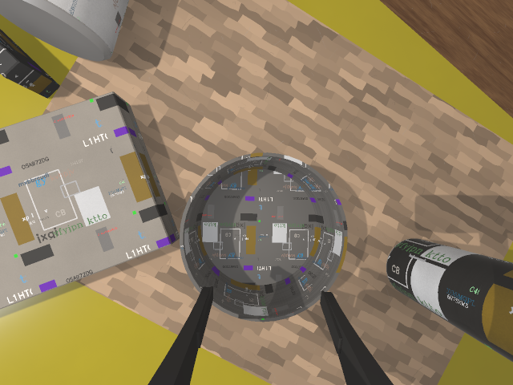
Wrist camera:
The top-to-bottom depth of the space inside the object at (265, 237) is 5 cm.
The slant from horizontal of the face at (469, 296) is 90 degrees.
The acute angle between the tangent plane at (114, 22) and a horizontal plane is 84 degrees.
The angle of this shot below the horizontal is 86 degrees.
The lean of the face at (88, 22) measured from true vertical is 24 degrees.
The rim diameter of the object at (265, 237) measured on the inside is 11 cm.
